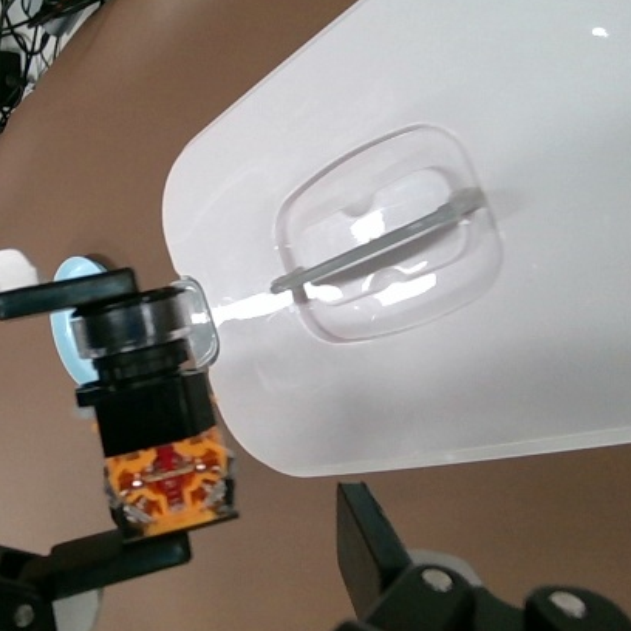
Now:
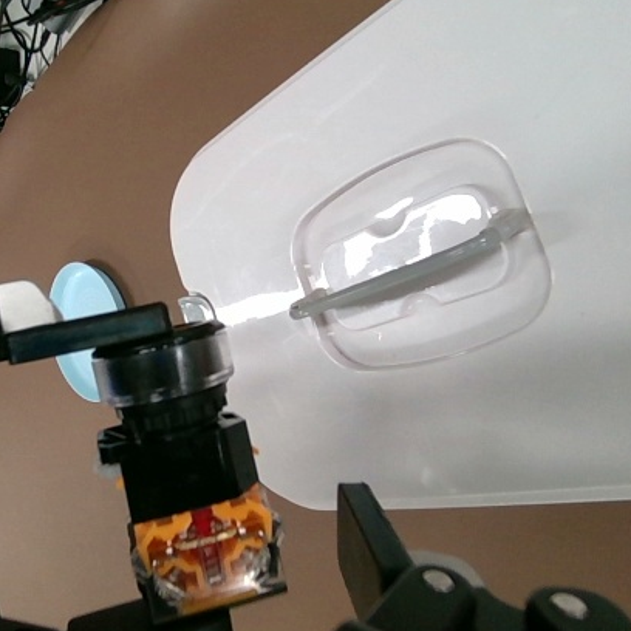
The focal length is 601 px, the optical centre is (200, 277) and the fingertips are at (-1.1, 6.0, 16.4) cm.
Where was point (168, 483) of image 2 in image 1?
[136, 424]
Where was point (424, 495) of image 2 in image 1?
[394, 457]
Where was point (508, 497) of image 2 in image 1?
[467, 454]
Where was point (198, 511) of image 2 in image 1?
[162, 447]
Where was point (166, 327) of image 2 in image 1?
[133, 288]
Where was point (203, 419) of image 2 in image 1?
[165, 369]
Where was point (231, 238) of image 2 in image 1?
[218, 224]
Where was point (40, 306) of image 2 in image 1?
[25, 271]
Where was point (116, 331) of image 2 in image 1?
[89, 292]
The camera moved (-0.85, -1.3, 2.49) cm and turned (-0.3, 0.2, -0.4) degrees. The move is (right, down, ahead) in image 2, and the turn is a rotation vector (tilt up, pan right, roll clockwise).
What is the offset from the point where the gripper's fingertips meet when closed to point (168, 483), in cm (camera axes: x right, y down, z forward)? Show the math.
Same point in image 1: (136, 424)
Lens distortion: small
Corrected for the turn = (136, 424) rotated by (0.3, -0.2, 0.4) degrees = (133, 420)
Shift in y = 420 − 483 = -63 px
Pixels from centre = 420 − 277 = 143 px
Depth = (focal length × move down − pixels from centre × move ahead) ÷ shift = (601 × (-1.3) − 143 × 2.49) ÷ (-63) = (-781.3 − 356.07) ÷ (-63) = -1137.37 ÷ (-63) = 18.1 cm
Right of the camera = (x − centre x) × depth ÷ focal length = (168 − 200) × 18.1 ÷ 601 = -1.0 cm
Down from the camera = (y − centre y) × depth ÷ focal length = (483 − 277) × 18.1 ÷ 601 = 6.2 cm
Offset = (right, down, depth) − fingertips = (-1.0, 6.2, 18.1) − (-1.1, 6.0, 16.4) = (0.1, 0.2, 1.7) cm
Between the fingers? no
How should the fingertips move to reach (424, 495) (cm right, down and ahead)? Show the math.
Same point in image 1: (394, 457)
Lens distortion: small
Corrected for the turn = (394, 457) rotated by (0.3, -0.2, 0.4) degrees = (390, 455)
Shift in y = 455 − 495 = -40 px
Pixels from centre = 455 − 277 = 178 px
Depth = (focal length × move down − pixels from centre × move ahead) ÷ shift = (601 × (-1.3) − 178 × 2.49) ÷ (-40) = (-781.3 − 443.22) ÷ (-40) = -1224.52 ÷ (-40) = 30.6 cm
Right of the camera ≈ 11.5 cm
Down from the camera ≈ 11.2 cm
Offset = (right, down, depth) − fingertips = (11.5, 11.2, 30.6) − (-1.1, 6.0, 16.4) = (12.6, 5.2, 14.2) cm
Between the fingers? no
